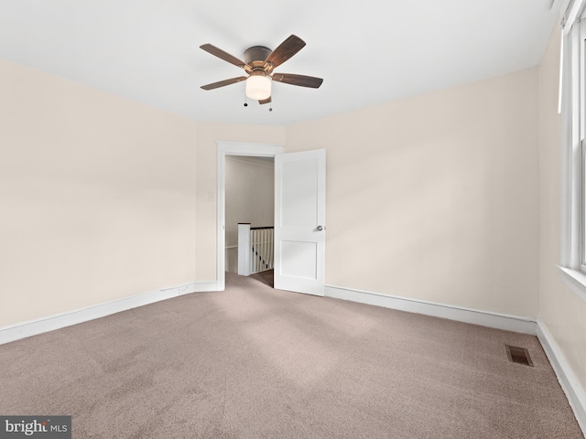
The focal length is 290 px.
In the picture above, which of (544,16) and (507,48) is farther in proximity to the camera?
(507,48)

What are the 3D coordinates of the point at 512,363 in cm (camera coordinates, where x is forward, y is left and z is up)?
(212, -163, -107)

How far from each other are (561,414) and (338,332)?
1562 millimetres

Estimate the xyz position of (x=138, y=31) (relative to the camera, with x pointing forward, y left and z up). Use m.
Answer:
(2.15, 1.16, 1.42)

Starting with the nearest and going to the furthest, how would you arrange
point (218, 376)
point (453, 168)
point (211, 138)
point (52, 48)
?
point (218, 376) → point (52, 48) → point (453, 168) → point (211, 138)

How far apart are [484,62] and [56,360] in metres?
4.35

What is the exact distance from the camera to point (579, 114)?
1.76 metres

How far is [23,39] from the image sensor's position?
7.40 ft

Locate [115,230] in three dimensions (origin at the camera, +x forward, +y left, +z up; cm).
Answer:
(333, 207, -12)

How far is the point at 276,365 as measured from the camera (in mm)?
2102

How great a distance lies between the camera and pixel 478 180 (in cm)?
291

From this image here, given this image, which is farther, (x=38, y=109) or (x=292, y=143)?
(x=292, y=143)

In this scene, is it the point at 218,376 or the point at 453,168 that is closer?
the point at 218,376

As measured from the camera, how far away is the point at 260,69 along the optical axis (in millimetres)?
2379

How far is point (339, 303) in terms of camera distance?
12.0 ft

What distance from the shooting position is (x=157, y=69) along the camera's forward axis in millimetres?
2703

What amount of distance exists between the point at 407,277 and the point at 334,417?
2.15 meters

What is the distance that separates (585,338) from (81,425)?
8.78 feet

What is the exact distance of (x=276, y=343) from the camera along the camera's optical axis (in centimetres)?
248

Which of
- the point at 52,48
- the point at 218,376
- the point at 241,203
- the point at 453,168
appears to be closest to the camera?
the point at 218,376

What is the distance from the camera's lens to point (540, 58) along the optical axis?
250 cm

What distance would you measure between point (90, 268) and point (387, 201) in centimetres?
346

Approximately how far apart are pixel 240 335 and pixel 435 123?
302 cm
